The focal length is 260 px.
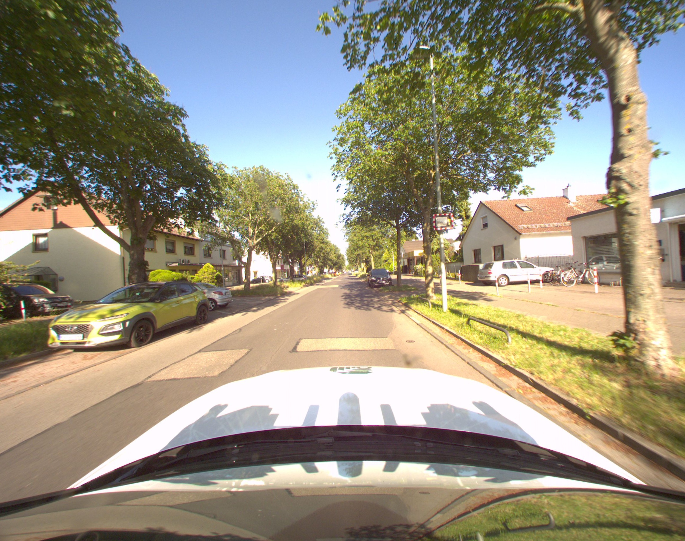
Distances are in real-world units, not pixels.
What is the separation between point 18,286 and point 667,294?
2460 centimetres

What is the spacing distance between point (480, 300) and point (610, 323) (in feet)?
15.0

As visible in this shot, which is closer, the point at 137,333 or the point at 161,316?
the point at 137,333

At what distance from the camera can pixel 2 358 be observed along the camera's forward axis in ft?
17.6

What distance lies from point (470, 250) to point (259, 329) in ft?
74.3

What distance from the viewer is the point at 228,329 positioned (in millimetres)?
7449

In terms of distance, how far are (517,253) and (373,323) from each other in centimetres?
1538

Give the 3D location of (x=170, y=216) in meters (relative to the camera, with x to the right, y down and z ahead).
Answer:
(-7.95, -2.32, 11.54)

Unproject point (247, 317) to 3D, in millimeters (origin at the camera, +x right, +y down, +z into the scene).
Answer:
(-3694, 1792, 9501)

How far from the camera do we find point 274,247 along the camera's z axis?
28.6 m

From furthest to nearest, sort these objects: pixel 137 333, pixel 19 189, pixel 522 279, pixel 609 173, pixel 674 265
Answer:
1. pixel 522 279
2. pixel 674 265
3. pixel 19 189
4. pixel 137 333
5. pixel 609 173

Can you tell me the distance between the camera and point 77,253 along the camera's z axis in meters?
19.3

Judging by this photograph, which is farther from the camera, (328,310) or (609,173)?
(328,310)

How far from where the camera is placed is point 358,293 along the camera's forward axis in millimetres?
17435

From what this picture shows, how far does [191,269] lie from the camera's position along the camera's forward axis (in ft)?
95.5

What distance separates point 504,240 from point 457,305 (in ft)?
45.3

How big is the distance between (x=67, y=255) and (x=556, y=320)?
95.7ft

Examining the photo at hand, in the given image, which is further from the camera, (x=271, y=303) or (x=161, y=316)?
(x=271, y=303)

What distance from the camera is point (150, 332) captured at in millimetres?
6629

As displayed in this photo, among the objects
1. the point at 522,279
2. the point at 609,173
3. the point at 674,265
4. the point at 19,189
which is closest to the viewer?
the point at 609,173

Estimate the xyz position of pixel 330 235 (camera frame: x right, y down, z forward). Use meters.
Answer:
(-3.10, -5.93, 46.16)

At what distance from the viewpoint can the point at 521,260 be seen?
14555 mm

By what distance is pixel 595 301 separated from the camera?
7971mm
